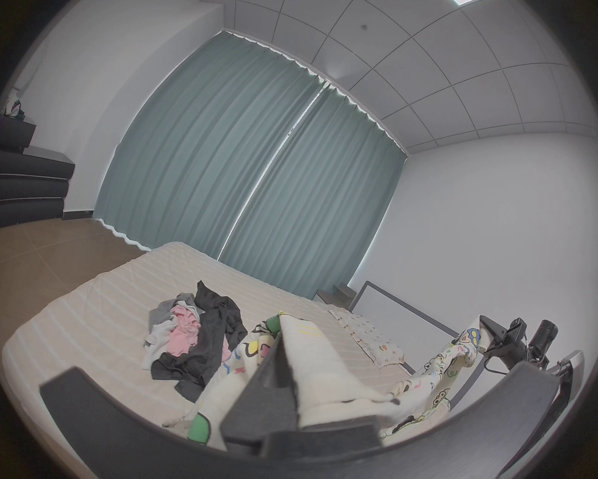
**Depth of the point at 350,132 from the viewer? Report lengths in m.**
Approximately 1.8 m.

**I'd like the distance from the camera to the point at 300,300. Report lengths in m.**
Approximately 1.5 m.

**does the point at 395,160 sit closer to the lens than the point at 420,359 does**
No.

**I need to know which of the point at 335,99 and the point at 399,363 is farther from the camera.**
The point at 335,99.

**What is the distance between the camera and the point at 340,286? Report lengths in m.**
Approximately 2.1 m.

